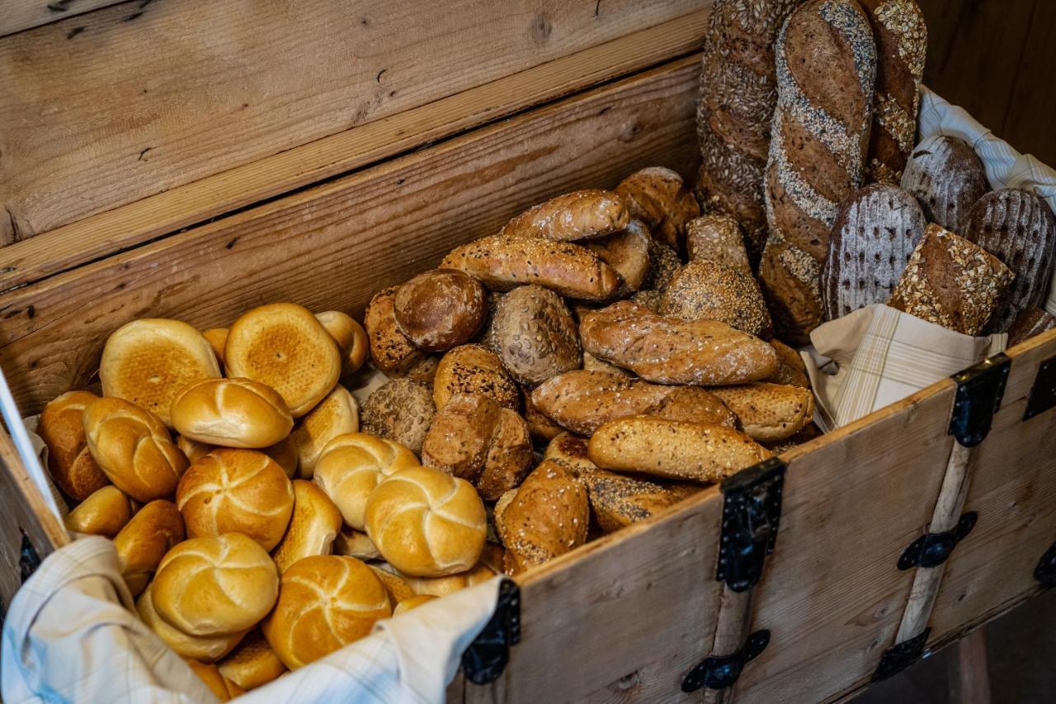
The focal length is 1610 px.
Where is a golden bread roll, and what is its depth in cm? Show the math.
Position in the image: (674, 449)
Edge pixels: (587, 443), (769, 455)
Apparent span = √((769 − 587)² + (455 − 443)²) = 182 px
Physical span ≈ 14.1 cm
Distance from the camera = focal length × physical span / apparent span = 1610 × 14.1 / 182 = 124.7 cm
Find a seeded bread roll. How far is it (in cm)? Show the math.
Position in the image: (869, 248)
Edge pixels: (832, 319), (900, 188)
Apparent span = √((900 − 832)² + (319 − 188)²) = 148 px
Physical span ≈ 13.1 cm
Distance from the camera = focal length × physical span / apparent span = 1610 × 13.1 / 148 = 142.5 cm
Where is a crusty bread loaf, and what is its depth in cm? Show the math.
Position in the image: (623, 402)
Edge pixels: (532, 395), (733, 414)
Apparent span = √((733 − 532)² + (414 − 395)²) = 202 px
Physical span ≈ 16.5 cm
Distance from the camera = focal length × physical span / apparent span = 1610 × 16.5 / 202 = 131.5 cm
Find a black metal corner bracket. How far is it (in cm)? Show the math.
Position in the image: (750, 522)
Edge pixels: (734, 590), (765, 460)
Apparent span = √((765 − 734)² + (590 − 460)²) = 134 px
Physical span ≈ 9.7 cm
Distance from the camera = focal length × physical span / apparent span = 1610 × 9.7 / 134 = 116.5 cm
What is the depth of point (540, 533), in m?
1.23
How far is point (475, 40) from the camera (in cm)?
147.3
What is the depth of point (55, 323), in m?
1.33
